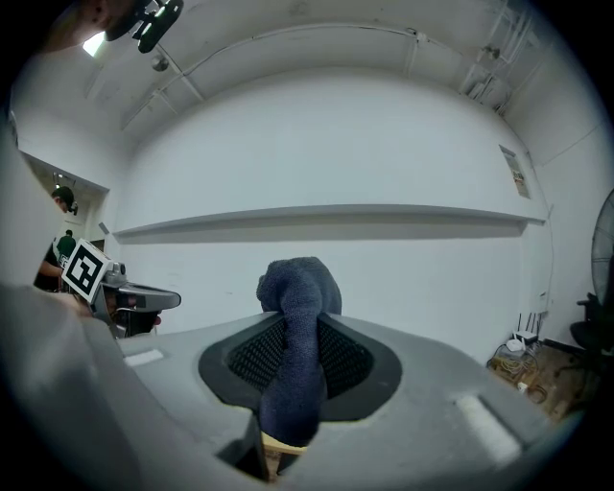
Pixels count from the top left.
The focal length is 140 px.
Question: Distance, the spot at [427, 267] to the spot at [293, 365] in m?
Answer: 0.986

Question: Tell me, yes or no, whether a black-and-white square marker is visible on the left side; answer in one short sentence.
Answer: Yes, a black-and-white square marker is visible on the left side.

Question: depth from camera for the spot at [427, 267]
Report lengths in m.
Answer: 0.719

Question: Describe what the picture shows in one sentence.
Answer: A fisheye view shows a grey gripper with black textured pads holding dark blue fabric in a white-walled room, with a black-and-white marker on another device at the left and a dark office chair at the right.

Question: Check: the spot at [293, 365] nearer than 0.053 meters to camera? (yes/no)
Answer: No

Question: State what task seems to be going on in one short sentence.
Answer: A gripper seems to be picking up or moving a piece of dark blue fabric.

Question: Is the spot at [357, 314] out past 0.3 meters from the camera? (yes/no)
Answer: Yes

